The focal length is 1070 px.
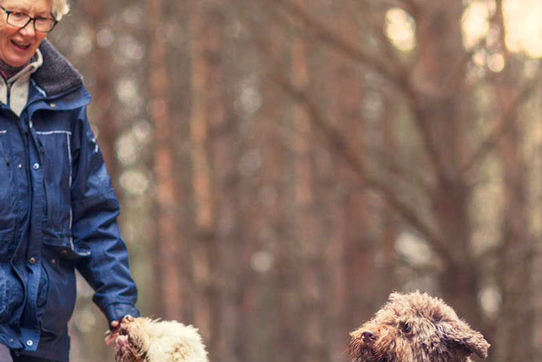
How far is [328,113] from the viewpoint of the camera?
18.2 metres

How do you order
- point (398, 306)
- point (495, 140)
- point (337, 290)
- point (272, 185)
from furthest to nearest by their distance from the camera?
1. point (272, 185)
2. point (337, 290)
3. point (495, 140)
4. point (398, 306)

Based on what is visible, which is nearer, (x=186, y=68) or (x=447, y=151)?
(x=447, y=151)

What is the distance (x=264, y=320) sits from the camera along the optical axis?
81.3 ft

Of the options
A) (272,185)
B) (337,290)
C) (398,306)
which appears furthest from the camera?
(272,185)

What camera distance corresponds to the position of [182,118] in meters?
18.7

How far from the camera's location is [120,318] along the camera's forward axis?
16.9 feet

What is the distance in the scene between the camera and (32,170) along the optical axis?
5.02 m

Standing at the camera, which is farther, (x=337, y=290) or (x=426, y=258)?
(x=426, y=258)

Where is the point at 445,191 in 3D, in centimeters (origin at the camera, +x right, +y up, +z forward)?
(155, -9, 948)

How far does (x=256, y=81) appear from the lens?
65.9ft

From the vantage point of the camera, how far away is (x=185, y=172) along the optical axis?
748 inches

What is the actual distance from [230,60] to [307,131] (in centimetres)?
328

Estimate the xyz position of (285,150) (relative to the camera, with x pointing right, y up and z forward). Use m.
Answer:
(0.27, 0.56, 20.46)

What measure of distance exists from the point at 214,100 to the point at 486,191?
15.9 metres

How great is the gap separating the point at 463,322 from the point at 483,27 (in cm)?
452

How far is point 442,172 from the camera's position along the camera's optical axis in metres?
9.40

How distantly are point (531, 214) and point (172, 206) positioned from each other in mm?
11943

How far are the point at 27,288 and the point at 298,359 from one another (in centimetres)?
1489

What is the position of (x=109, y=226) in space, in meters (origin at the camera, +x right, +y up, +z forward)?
(-0.80, -0.23, 5.42)

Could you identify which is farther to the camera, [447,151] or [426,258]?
[426,258]

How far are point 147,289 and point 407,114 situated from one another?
7192 mm

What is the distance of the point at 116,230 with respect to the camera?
17.8 feet
